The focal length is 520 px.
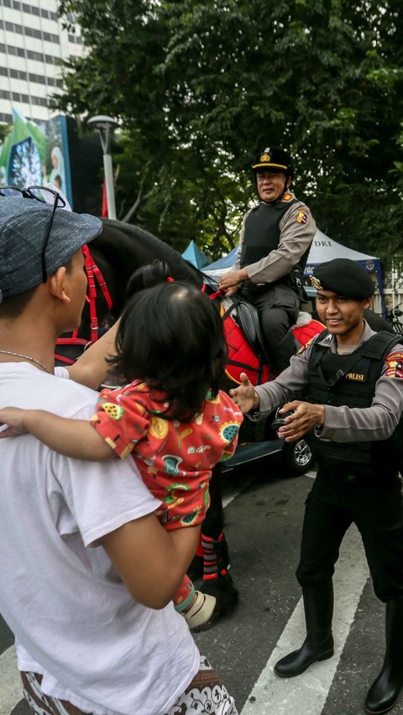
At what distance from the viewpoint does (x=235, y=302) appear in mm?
3377

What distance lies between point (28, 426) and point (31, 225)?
1.28ft

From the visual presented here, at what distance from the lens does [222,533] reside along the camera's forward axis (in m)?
3.16

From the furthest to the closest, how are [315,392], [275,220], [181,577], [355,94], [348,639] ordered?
1. [355,94]
2. [275,220]
3. [348,639]
4. [315,392]
5. [181,577]

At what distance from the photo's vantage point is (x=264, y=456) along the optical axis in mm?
5145

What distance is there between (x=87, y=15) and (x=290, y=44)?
4.99m

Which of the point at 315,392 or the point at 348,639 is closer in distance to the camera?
the point at 315,392

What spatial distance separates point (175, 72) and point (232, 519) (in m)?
11.1

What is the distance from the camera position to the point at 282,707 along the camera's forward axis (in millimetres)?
2336

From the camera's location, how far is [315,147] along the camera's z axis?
11.4m

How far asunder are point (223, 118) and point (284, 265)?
933 centimetres

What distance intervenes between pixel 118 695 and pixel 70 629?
0.55 ft

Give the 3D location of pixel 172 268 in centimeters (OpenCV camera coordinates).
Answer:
(-17, -53, 308)

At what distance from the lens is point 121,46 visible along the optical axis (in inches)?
468

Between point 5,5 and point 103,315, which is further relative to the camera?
point 5,5

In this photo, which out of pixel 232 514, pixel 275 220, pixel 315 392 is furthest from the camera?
pixel 232 514

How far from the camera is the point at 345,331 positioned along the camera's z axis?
2195 millimetres

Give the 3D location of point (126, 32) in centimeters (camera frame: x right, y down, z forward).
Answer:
(-171, -742, 1179)

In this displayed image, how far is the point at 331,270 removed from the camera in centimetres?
215

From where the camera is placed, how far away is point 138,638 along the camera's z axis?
1.04 meters

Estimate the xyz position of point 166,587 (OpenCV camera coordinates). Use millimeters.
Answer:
(-66, 432, 972)

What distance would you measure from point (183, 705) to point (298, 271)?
9.55 feet

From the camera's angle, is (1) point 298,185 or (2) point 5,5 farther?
(2) point 5,5
